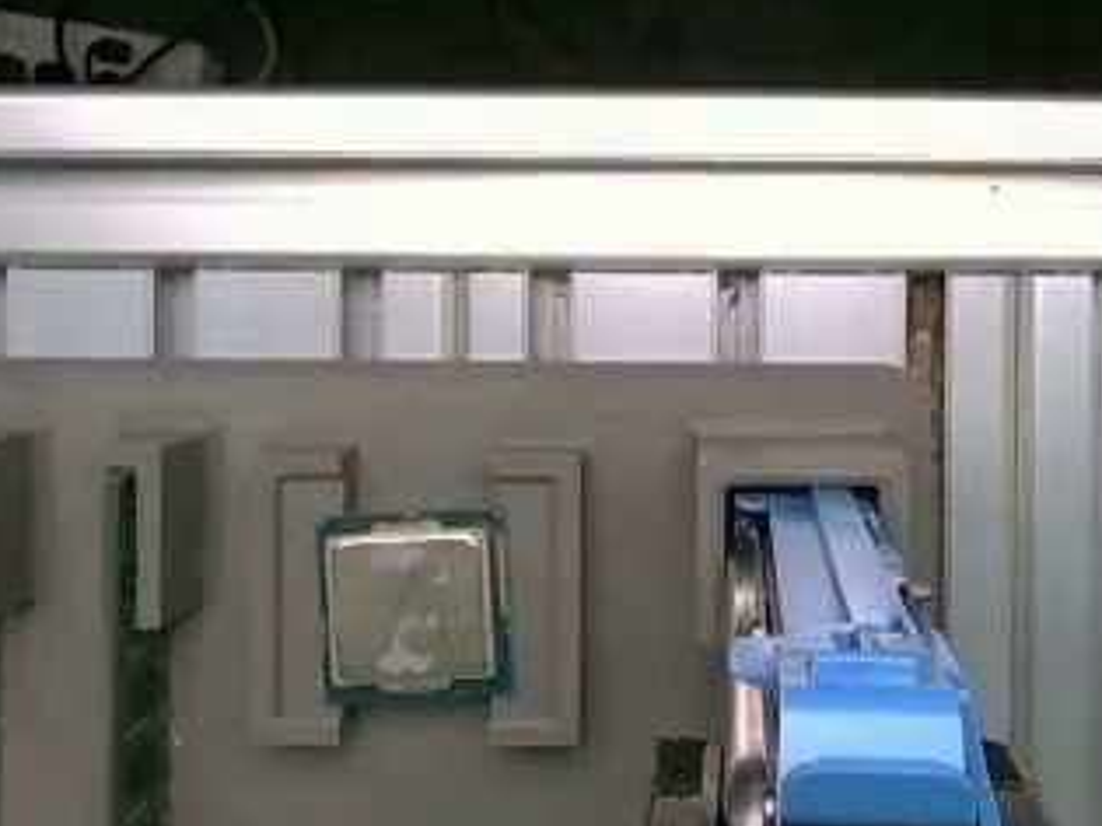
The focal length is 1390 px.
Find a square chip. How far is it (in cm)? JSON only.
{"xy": [407, 582], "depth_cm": 27.2}
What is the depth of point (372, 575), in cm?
27.2
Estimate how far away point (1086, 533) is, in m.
0.296
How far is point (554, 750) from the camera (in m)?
0.283
